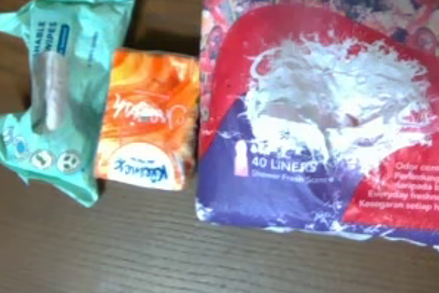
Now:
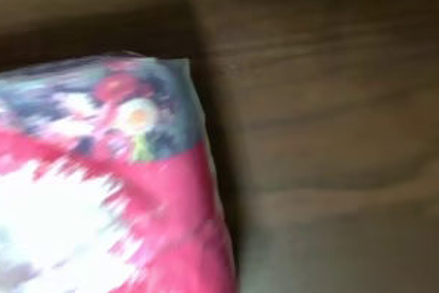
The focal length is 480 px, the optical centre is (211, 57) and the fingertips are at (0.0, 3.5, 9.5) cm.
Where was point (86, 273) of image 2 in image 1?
[384, 130]
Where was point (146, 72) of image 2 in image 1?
out of view
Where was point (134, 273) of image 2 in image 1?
[422, 140]
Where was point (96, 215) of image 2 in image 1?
[403, 88]
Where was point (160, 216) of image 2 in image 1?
out of view
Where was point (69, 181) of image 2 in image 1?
[385, 59]
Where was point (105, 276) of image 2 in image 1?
[399, 136]
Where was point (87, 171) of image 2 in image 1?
[399, 55]
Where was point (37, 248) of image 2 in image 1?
[348, 103]
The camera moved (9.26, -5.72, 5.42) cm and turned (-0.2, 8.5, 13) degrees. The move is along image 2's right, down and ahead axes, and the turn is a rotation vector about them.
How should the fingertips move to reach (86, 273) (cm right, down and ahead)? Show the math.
Match in image 1: (384, 130)
Lens distortion: small
Without the rotation = (384, 130) rotated by (0.2, -8.5, -13) degrees = (319, 94)
Shift in x = 319 − 86 = 233 px
Pixels from centre = 319 − 211 = 108 px
Depth = (focal length × move right − pixels from centre × move ahead) / shift = (480 × 9.26 − 108 × 5.42) / 233 = (4444.8 − 585.36) / 233 = 3859.44 / 233 = 16.6 cm
Right of the camera = (x − centre x) × depth / focal length = (86 − 211) × 16.6 / 480 = -4.3 cm
Down from the camera = (y − centre y) × depth / focal length = (273 − 57) × 16.6 / 480 = 7.5 cm
Offset = (right, down, depth) − fingertips = (-4.3, 7.5, 16.6) − (0.0, 3.5, 9.5) = (-4.3, 4.0, 7.1) cm
Between the fingers? no
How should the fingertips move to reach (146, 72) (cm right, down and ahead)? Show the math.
Match in image 1: out of view, so can't triangulate
Depth by eye ≈ 17.4 cm
Right of the camera = (x − centre x) × depth / focal length = (146 − 211) × 17.4 / 480 = -2.4 cm
Down from the camera = (y − centre y) × depth / focal length = (72 − 57) × 17.4 / 480 = 0.5 cm
Offset = (right, down, depth) − fingertips = (-2.4, 0.5, 17.4) − (0.0, 3.5, 9.5) = (-2.4, -3.0, 7.9) cm
Between the fingers? no
